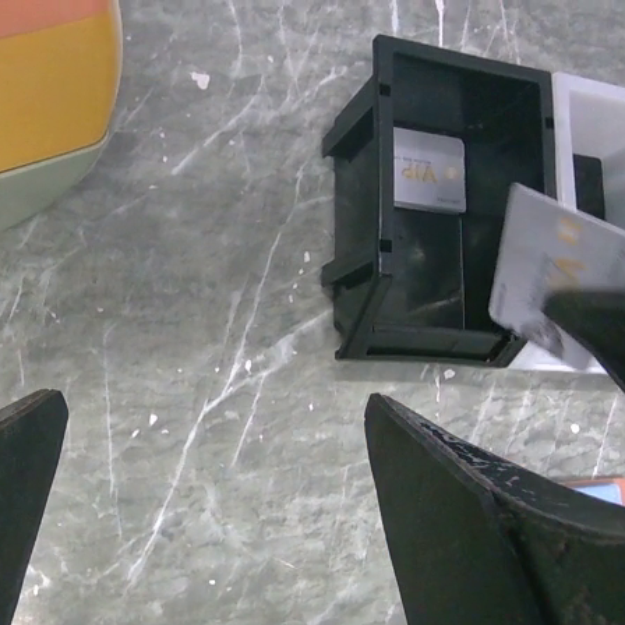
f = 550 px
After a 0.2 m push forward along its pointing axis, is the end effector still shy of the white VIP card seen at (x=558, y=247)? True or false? false
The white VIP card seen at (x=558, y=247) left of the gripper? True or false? false
